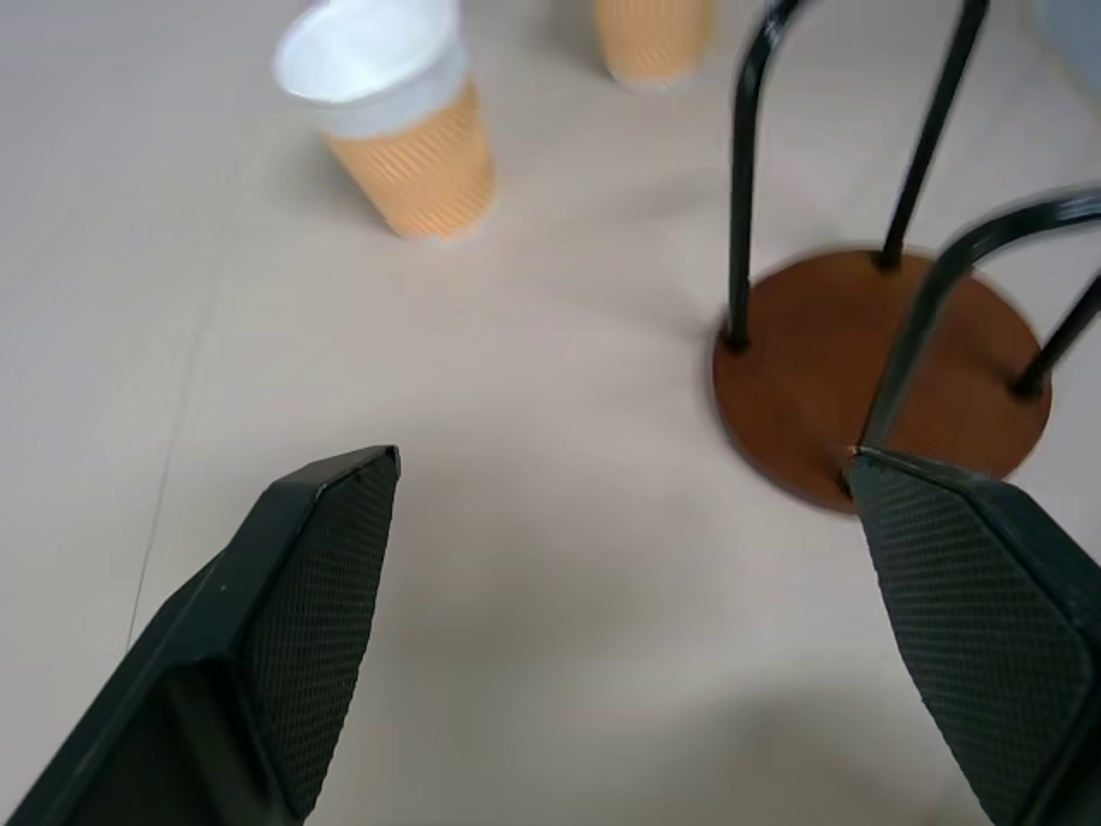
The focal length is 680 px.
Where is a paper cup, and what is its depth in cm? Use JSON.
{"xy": [375, 67], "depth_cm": 28.9}
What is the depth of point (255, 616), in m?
0.061
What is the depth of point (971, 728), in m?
0.073
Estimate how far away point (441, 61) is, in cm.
24.4
